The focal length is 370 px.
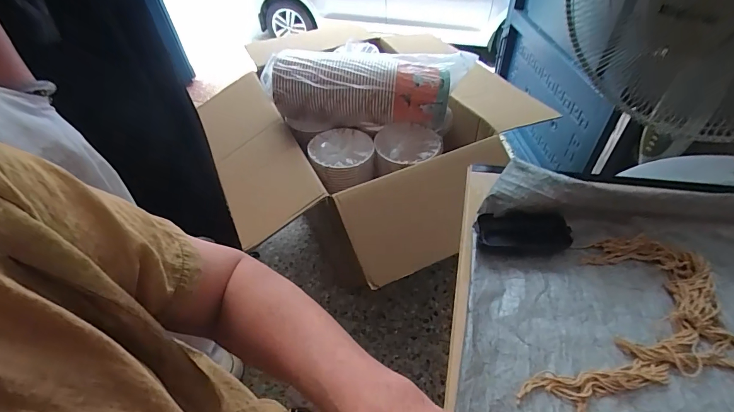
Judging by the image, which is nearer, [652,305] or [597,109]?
[652,305]

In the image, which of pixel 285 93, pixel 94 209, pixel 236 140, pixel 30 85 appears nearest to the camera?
pixel 94 209

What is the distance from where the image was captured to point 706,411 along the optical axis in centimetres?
34.2

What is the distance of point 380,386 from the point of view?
232mm

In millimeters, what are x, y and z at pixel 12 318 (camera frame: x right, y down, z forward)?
(-165, 52, 172)

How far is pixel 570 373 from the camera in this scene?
1.215 ft

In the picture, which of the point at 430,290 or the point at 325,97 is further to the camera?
the point at 430,290

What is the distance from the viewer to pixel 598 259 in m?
0.45

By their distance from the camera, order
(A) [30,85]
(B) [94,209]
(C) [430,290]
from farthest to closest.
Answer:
1. (C) [430,290]
2. (A) [30,85]
3. (B) [94,209]

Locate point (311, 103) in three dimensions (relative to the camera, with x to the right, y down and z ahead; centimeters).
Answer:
(-13.5, -25.1, 89.9)

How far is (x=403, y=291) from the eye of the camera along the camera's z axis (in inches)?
44.67

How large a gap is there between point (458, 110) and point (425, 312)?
584mm

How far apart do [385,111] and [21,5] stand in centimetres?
68.1

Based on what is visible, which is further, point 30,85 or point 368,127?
point 368,127

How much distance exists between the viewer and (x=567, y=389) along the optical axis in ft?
1.18

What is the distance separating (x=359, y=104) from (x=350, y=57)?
0.461ft

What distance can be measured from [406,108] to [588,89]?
0.66 meters

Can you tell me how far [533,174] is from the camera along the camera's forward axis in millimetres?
479

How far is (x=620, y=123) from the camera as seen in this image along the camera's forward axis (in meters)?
1.02

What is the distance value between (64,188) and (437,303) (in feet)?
3.27

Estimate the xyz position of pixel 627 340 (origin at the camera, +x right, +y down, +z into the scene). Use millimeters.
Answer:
(273, 141, 385)

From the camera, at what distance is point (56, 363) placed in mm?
184

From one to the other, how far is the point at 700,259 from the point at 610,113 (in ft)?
2.41
